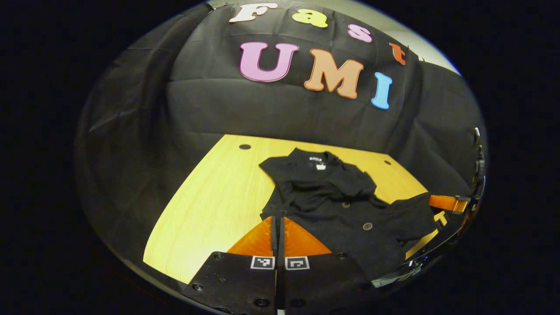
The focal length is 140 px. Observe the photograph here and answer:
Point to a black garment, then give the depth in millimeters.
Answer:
[332,197], 313 millimeters

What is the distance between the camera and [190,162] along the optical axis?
2.690 ft

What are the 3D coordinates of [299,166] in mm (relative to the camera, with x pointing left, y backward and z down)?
(-64, -461, 26)

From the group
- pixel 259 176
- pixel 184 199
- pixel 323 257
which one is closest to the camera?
pixel 323 257

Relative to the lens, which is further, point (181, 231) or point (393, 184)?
point (393, 184)

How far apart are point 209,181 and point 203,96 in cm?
56.2

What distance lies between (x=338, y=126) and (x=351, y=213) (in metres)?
0.615

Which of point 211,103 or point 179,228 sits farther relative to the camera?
point 211,103

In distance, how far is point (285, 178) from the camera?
0.383 meters

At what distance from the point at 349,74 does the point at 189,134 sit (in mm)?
1021

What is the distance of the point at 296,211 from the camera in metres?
0.272

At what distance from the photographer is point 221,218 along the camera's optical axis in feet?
0.827

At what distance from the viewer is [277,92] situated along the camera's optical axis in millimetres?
628

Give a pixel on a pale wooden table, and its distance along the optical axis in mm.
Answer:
[210,197], 304 mm

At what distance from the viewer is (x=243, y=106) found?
2.160 ft

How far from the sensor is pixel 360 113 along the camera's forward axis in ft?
2.260

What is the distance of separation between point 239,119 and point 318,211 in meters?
0.640

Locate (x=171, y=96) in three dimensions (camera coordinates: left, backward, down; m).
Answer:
(0.652, -0.556, -0.426)

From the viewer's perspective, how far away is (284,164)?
18.35 inches
